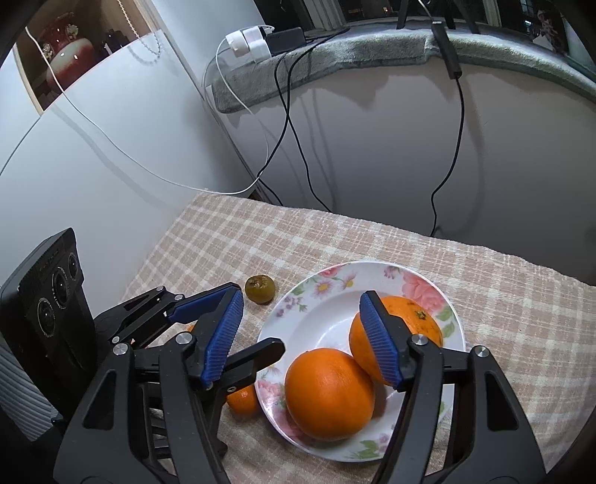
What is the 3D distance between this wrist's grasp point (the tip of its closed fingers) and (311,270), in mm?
132

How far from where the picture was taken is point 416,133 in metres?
0.276

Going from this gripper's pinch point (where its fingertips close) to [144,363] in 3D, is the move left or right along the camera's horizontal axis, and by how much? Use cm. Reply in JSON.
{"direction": "left", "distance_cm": 5.7}

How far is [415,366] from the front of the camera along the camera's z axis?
2.44 inches

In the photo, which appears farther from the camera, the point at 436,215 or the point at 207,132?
the point at 207,132

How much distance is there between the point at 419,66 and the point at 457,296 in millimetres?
264

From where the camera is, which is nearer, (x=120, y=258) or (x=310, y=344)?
(x=310, y=344)

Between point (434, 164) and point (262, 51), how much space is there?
1.088ft

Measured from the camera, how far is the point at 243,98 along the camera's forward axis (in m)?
0.376

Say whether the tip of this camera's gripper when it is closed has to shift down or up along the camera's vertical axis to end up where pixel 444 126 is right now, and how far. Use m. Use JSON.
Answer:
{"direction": "up", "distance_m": 0.183}

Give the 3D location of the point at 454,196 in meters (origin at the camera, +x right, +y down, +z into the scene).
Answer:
(0.258, -0.063, 0.317)

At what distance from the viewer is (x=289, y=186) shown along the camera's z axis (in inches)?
22.10

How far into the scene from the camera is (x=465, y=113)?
204 mm

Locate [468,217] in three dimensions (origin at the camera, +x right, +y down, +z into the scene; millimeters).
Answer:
(298, -31, 326)

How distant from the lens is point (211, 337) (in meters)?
0.074

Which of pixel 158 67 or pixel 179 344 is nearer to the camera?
pixel 179 344

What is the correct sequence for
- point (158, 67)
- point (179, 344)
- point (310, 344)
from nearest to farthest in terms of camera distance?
point (179, 344)
point (310, 344)
point (158, 67)

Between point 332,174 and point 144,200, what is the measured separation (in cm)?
39.5

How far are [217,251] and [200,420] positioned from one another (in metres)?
0.313

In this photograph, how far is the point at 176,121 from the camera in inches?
15.73

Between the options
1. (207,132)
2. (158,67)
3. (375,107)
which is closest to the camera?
(375,107)

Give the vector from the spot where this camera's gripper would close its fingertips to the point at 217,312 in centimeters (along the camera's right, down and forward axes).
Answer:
(-3.6, -0.3, -3.9)

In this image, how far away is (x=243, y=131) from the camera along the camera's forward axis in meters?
0.478

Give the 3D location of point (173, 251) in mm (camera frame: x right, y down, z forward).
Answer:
(-236, 32, 383)

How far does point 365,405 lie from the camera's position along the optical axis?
0.116 m

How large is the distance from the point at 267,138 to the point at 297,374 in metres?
0.448

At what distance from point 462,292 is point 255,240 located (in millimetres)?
265
